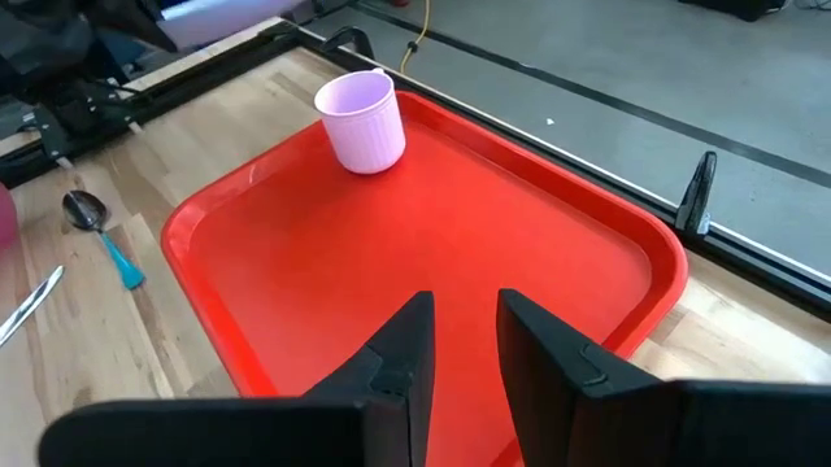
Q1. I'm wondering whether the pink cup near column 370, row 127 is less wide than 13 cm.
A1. yes

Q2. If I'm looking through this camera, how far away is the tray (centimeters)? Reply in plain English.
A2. It's about 43.8 cm away.

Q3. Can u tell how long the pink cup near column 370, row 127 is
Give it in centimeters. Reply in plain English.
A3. It's about 11.4 cm long.

